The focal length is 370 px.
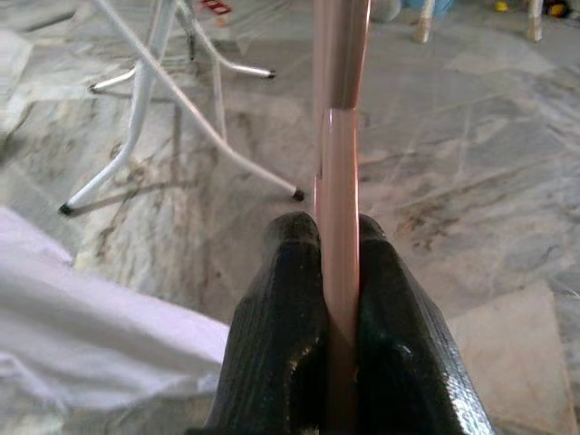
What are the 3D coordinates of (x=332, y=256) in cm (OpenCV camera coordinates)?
(0.7, 0.7, 6.4)

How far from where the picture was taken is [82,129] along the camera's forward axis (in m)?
1.106

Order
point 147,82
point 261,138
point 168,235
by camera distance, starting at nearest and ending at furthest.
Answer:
point 147,82 < point 168,235 < point 261,138

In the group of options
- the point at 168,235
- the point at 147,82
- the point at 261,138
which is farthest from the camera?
the point at 261,138

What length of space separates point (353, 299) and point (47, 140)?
1259mm

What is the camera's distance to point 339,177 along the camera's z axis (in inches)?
2.61

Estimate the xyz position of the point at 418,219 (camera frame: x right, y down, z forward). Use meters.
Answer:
(0.337, 0.013, 0.972)

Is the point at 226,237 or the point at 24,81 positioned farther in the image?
the point at 24,81

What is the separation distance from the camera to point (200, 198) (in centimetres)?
97.5

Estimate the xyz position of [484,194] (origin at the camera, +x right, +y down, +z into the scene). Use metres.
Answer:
(0.548, -0.058, 1.039)

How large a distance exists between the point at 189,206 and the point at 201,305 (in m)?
0.275

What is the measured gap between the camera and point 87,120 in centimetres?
113.2

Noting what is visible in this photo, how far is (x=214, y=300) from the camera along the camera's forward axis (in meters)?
0.822

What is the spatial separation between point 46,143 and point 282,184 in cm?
70.4

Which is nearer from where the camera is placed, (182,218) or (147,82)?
(147,82)

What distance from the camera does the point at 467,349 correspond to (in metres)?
0.789

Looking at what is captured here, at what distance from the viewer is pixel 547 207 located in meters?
1.027

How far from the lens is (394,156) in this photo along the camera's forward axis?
1.102m

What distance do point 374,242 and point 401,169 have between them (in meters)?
1.057

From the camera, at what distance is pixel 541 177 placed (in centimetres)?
109.8

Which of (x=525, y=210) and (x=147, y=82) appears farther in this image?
(x=525, y=210)

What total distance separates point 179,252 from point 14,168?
54.6cm

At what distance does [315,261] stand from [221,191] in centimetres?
94.5
